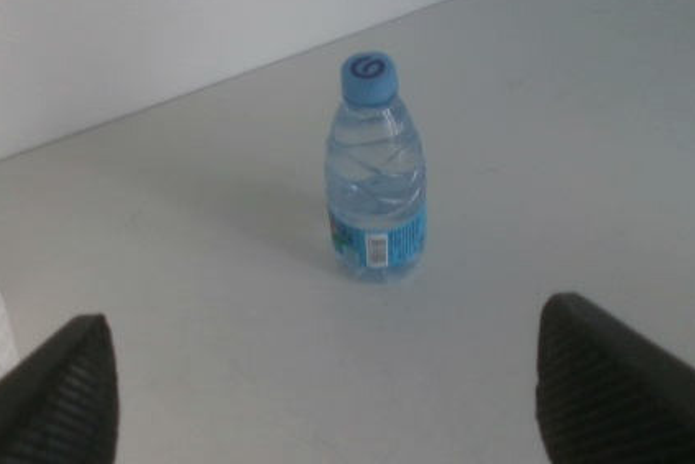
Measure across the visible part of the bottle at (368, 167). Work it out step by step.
Physical size ~ 6.2 cm
Edges: (326, 167), (424, 167)
Size in pixels = 424 - 326 = 98 px
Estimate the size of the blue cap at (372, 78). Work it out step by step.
Physical size ~ 3.1 cm
Edges: (342, 78), (396, 78)
Size in pixels = 396 - 342 = 54 px
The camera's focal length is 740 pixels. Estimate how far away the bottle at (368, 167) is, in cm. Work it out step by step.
Depth = focal length * physical size / size in pixels = 740 * 6.2 / 98 = 46.8 cm
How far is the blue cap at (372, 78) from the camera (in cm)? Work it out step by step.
Depth = focal length * physical size / size in pixels = 740 * 3.1 / 54 = 42.5 cm
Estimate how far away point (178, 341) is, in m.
0.502
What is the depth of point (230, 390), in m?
0.472
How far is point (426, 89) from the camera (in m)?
0.657
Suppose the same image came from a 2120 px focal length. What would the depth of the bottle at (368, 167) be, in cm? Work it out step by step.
Depth = focal length * physical size / size in pixels = 2120 * 6.2 / 98 = 134.1 cm
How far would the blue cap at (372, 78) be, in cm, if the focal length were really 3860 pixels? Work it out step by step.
Depth = focal length * physical size / size in pixels = 3860 * 3.1 / 54 = 221.6 cm
